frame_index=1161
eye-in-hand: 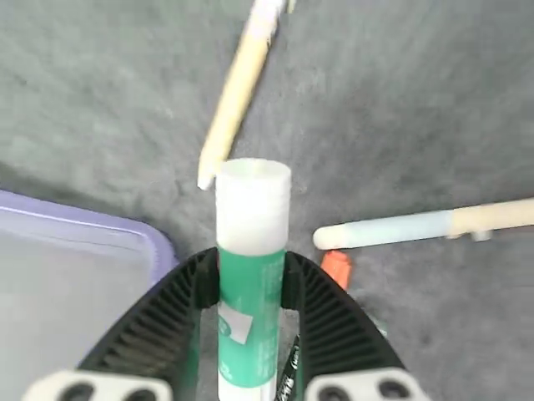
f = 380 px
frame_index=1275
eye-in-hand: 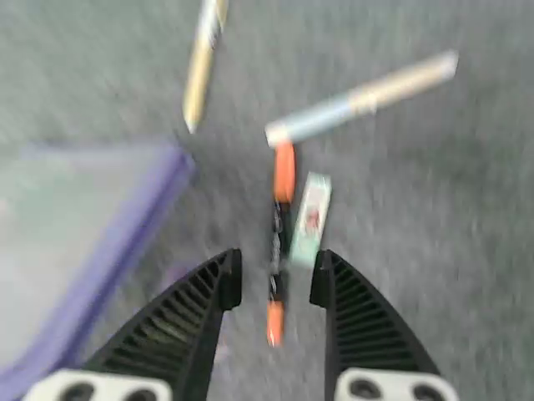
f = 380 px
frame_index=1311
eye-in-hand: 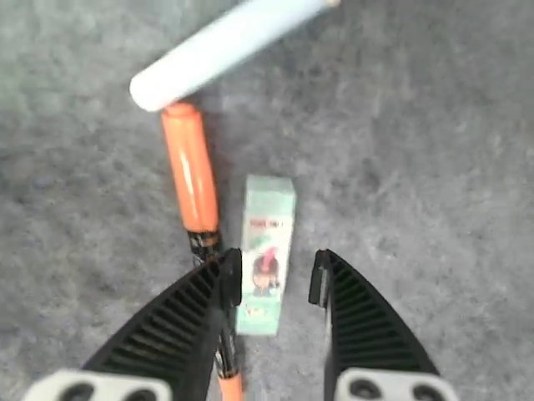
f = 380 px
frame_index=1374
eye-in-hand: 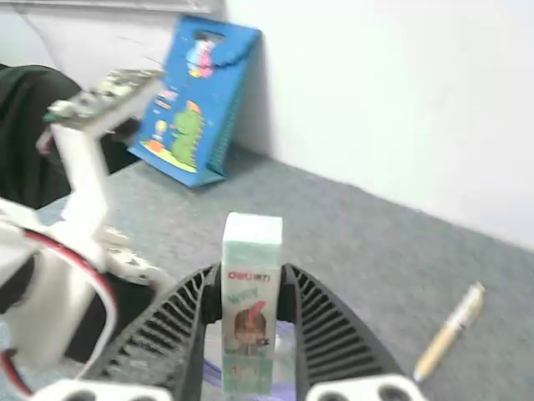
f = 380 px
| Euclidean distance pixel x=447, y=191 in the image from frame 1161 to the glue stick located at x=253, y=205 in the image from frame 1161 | 12.0 centimetres. |
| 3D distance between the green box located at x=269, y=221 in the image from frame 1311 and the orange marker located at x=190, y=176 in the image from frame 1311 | 3.0 centimetres. |
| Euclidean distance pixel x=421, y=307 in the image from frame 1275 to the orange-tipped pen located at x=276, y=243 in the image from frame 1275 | 10.7 centimetres. |
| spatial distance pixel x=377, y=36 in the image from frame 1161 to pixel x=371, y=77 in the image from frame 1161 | 1.7 centimetres. |
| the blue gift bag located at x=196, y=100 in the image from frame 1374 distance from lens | 62.3 centimetres. |
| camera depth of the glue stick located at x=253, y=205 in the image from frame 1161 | 10.3 centimetres. |
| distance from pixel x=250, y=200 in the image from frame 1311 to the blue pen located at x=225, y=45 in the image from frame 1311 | 4.9 centimetres. |
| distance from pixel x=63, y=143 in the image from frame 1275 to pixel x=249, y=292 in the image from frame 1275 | 18.1 centimetres. |
